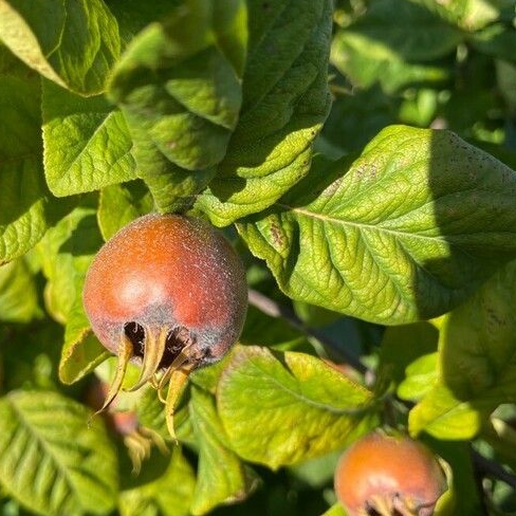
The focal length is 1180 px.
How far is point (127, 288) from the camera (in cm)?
28.1
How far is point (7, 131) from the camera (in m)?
0.324
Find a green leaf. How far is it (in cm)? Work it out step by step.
Position in the image: (289, 406)
Edge pixels: (218, 397), (374, 419)
Size in pixels = √((374 − 218)² + (419 − 397)²) = 158 px
Physical size ≈ 5.0 cm
Distance = focal length × physical size / size in pixels = 1180 × 5.0 / 158 = 37.3 cm
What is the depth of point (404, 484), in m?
0.352
